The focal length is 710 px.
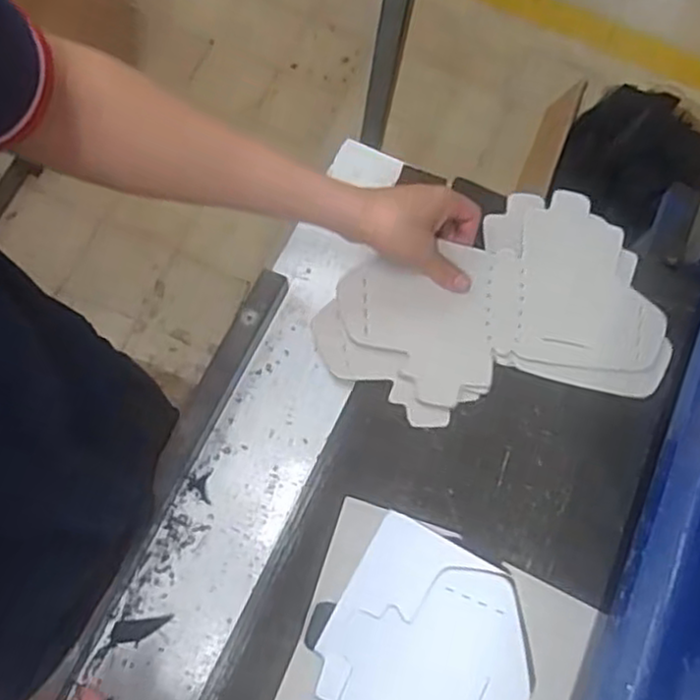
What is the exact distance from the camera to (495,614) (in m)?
0.566

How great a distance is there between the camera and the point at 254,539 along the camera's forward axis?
1.961ft

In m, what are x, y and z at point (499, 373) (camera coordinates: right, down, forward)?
(0.134, 0.021, 0.633)

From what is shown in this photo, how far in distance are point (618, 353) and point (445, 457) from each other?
0.186m

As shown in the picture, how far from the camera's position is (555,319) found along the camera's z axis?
25.14 inches

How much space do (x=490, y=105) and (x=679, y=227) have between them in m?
1.246

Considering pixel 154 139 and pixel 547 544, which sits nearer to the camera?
pixel 154 139

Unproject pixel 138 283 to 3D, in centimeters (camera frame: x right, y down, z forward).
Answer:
(-51.0, -16.0, 170.8)

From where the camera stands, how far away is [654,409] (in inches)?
24.93

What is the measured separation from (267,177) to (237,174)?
22mm

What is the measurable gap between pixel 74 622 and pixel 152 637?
0.109 metres

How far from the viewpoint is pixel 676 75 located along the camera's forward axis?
189.5 centimetres

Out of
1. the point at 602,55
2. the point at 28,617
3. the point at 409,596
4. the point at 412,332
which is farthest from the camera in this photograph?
the point at 602,55

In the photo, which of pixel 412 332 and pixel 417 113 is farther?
pixel 417 113

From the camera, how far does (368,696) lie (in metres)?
0.537

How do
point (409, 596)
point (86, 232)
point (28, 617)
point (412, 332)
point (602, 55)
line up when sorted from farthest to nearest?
point (602, 55) > point (86, 232) > point (412, 332) > point (409, 596) > point (28, 617)

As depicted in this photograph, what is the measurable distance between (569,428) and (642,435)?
6.6cm

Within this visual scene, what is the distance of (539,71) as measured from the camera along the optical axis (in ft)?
6.671

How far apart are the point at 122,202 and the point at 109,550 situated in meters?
1.375

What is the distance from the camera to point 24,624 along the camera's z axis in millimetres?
407

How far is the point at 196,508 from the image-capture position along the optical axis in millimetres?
603

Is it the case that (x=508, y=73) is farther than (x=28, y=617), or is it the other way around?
(x=508, y=73)

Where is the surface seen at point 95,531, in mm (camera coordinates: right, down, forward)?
(-154, 110, 430)
